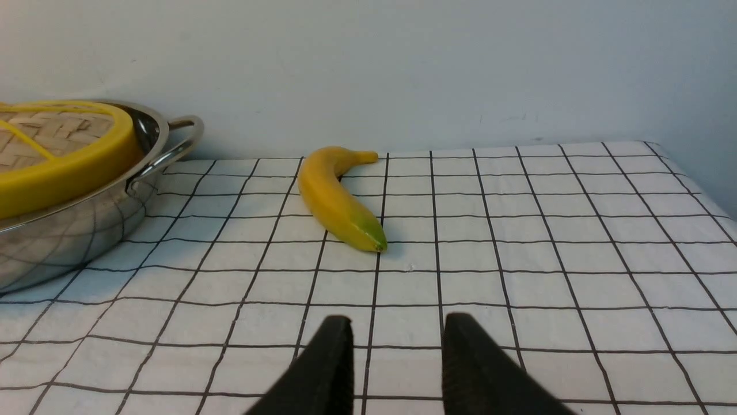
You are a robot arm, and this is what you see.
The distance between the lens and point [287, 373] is 0.089 m.
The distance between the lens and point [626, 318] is 0.358 m.
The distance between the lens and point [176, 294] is 0.401 m.
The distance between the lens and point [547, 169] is 0.539 m.
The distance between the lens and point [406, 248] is 0.436 m.
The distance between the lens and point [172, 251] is 0.449 m.
